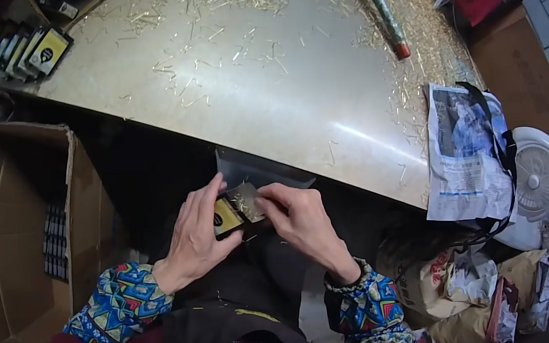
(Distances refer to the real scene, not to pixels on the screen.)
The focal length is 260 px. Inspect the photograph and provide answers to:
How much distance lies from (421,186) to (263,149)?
0.304 m

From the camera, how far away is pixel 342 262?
11.59 inches

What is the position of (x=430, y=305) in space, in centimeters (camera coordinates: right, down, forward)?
(56.8, 46.3, 69.0)

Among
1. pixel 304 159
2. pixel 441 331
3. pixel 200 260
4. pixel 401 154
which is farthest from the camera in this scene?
pixel 441 331

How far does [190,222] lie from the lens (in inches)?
12.33

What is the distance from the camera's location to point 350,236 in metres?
1.295

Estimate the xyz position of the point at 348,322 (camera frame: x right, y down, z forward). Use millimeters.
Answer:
(113, 216, 312)

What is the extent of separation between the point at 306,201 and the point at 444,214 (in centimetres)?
31.7

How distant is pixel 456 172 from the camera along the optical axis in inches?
16.37

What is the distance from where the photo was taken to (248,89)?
1.152 ft

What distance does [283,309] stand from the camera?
1.500 feet

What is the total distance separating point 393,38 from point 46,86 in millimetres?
630

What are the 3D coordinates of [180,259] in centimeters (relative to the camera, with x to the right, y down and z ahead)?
(-12.1, 11.6, 30.4)

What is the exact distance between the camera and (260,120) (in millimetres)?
351

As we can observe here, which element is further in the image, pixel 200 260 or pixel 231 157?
pixel 231 157

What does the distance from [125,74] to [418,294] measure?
3.282ft

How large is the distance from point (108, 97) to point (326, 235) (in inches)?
13.66

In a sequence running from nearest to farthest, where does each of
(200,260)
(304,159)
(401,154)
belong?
(200,260), (304,159), (401,154)

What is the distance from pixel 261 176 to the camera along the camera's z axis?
379 millimetres

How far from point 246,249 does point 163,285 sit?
26.6 cm

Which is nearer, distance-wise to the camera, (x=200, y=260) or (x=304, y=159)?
(x=200, y=260)

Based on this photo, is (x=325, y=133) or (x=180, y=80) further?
(x=325, y=133)

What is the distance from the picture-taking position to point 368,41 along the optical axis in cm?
42.4
